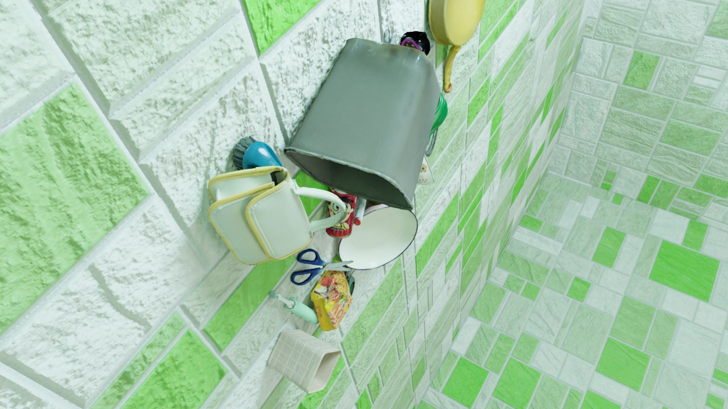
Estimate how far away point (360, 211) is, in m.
1.060
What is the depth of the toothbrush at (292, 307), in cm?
105.1
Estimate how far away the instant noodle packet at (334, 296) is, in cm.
113.5
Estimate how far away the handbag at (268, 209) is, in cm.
73.9
